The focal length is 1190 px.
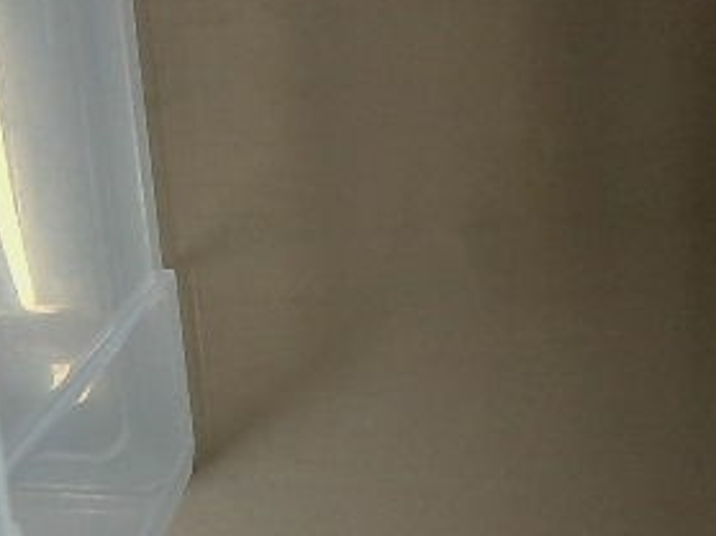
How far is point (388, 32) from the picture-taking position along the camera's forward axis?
29.8 cm

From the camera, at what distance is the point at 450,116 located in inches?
11.92

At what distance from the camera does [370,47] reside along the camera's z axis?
30.0cm

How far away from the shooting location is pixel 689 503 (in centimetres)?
32.8

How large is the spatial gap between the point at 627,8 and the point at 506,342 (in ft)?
0.310

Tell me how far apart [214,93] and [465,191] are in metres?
0.071

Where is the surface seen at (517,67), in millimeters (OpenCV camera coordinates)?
(40, -50, 295)

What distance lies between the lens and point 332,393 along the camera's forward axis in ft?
1.105

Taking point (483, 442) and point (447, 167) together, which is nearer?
point (447, 167)

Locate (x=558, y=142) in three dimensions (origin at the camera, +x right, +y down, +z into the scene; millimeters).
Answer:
(51, -32, 300)

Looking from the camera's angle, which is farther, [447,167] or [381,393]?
[381,393]

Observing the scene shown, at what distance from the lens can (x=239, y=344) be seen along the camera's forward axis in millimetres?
337

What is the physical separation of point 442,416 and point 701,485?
7.3 centimetres

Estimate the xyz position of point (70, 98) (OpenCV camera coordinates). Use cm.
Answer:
(-7.5, -4.4, 30.8)

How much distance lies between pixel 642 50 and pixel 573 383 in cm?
9.2

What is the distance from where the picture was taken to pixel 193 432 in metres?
0.349

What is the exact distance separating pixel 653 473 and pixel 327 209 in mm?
115

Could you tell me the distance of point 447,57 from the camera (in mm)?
298

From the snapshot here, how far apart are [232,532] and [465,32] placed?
0.164 m

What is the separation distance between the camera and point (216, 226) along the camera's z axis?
1.069 ft
